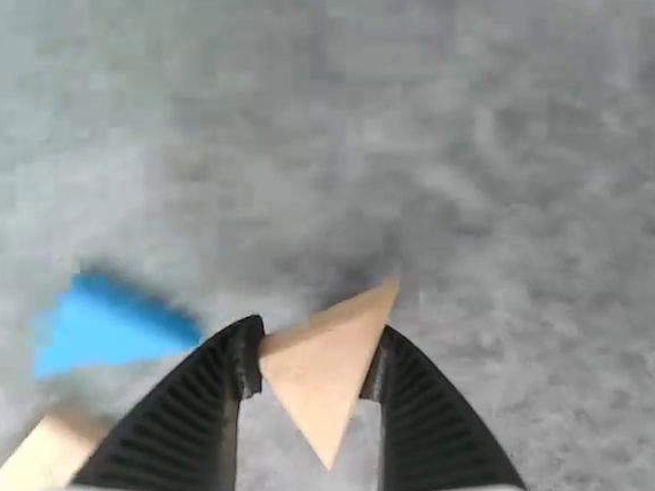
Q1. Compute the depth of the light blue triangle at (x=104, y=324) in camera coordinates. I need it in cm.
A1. 13.5 centimetres

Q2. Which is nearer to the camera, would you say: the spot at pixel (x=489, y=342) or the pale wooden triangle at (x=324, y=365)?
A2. the pale wooden triangle at (x=324, y=365)

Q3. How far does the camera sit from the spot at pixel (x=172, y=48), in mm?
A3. 115 millimetres

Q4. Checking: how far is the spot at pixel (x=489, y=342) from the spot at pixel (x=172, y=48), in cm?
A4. 10.5 centimetres

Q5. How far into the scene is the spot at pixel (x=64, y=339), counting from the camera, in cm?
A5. 13.9 centimetres

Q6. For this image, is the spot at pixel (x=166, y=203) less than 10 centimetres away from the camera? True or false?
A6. false

